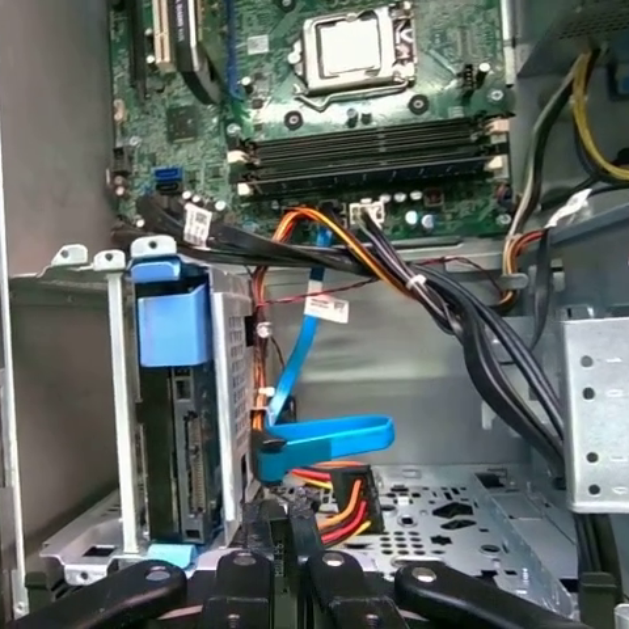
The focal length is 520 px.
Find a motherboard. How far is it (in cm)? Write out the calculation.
Pixel: (257, 108)
Edge pixels: (114, 119), (507, 119)
Size in pixels = 507 − 114 = 393 px
Actual size ≈ 24.0 cm
Distance = focal length × actual size ÷ size in pixels = 520 × 24.0 ÷ 393 = 31.8 cm
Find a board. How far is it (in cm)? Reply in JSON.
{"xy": [164, 127], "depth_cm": 33.7}
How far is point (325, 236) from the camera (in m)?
0.28
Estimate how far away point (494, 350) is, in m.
0.23
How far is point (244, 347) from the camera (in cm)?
24.5
